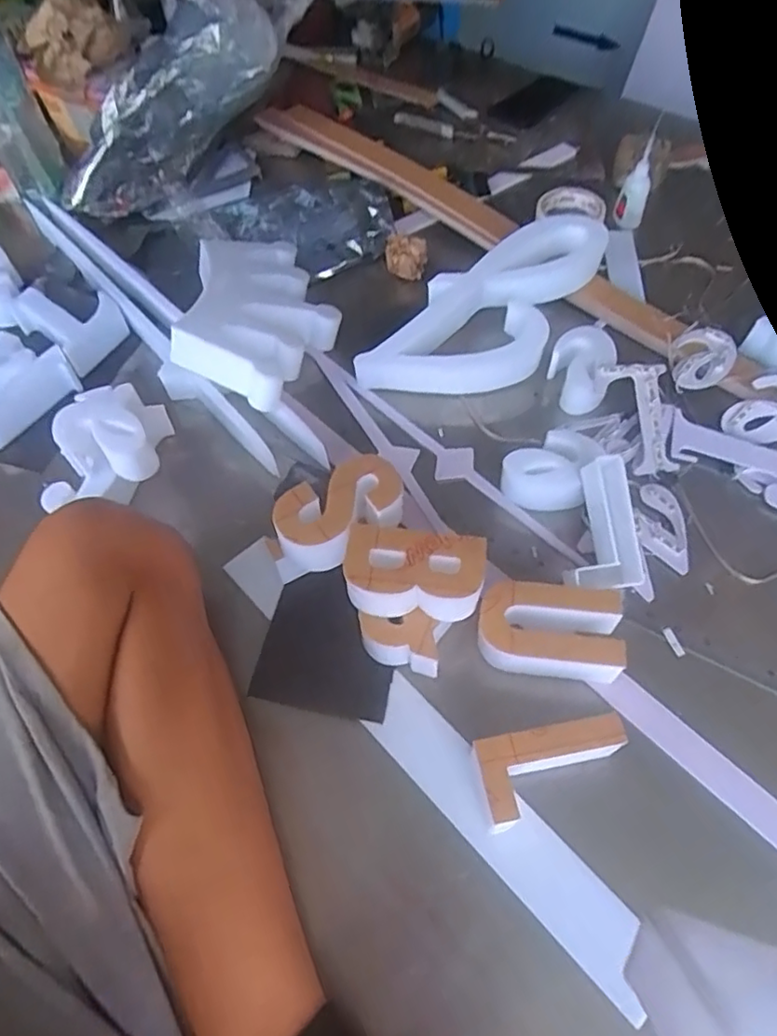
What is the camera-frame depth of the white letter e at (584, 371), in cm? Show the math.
Edge pixels: (582, 326), (582, 415)
Physical span parallel to the image plane ~ 9.6 cm
Span in the image = 415 - 326 = 89 px
Focal length ~ 620 px
Distance = focal length * physical span / span in the image = 620 * 9.6 / 89 = 66.9 cm
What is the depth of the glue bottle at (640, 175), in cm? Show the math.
Edge pixels: (660, 113), (625, 229)
Physical span parallel to the image plane ~ 15.7 cm
Span in the image = sqrt((660 - 625)**2 + (229 - 113)**2) = 121 px
Distance = focal length * physical span / span in the image = 620 * 15.7 / 121 = 80.4 cm
